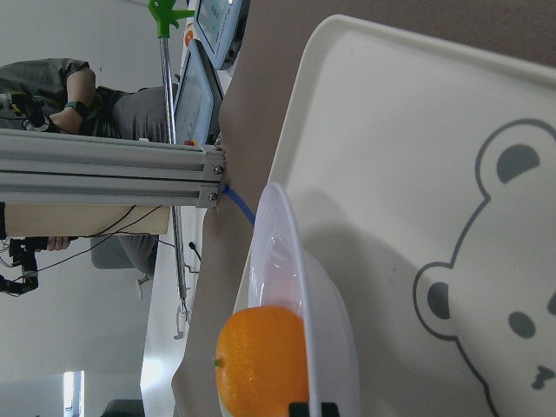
| pixel [356, 34] distance from viewpoint | 0.247 m. |
| pixel [527, 168] to pixel [377, 191] dist | 0.084 m. |
| pixel [471, 99] vs pixel [377, 191] nearer | Pixel [471, 99]. |
| pixel [527, 168] depth value | 0.153 m. |
| pixel [167, 300] distance to camera | 1.125 m. |
